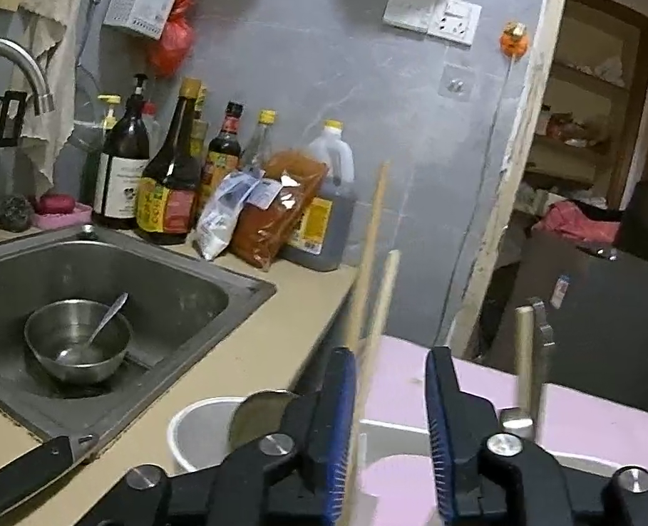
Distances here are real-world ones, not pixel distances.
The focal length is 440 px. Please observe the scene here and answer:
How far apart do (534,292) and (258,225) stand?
108.7 cm

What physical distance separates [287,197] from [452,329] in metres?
0.414

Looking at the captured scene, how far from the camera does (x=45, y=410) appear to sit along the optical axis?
0.259 metres

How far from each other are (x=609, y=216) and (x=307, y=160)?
1581mm

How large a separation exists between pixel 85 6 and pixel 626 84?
2.234 m

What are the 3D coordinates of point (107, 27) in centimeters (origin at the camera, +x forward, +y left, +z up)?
(63.9, 40.9, 41.5)

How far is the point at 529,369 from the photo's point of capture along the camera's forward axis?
0.156m

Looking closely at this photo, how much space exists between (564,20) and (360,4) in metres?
1.680

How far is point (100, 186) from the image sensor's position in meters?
0.671

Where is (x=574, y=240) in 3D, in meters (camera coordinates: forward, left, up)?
(1.522, -0.980, 0.086)

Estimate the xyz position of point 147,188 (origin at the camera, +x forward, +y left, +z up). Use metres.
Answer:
(0.664, 0.289, 0.118)

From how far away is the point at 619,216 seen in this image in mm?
1591

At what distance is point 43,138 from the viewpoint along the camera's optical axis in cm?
52.5

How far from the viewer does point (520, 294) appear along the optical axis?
4.943 feet

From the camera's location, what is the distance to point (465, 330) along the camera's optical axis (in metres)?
0.835

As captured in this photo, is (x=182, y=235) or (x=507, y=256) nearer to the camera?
(x=182, y=235)

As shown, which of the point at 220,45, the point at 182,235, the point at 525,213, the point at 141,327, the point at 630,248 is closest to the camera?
the point at 141,327

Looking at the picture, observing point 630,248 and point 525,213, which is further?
point 525,213

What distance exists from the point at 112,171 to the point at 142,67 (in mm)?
279

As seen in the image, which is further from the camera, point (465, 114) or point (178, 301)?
point (465, 114)

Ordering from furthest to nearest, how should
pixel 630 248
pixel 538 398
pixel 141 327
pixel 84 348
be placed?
pixel 630 248
pixel 141 327
pixel 84 348
pixel 538 398

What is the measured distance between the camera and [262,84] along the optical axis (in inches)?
31.47

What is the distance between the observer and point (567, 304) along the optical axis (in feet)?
3.736
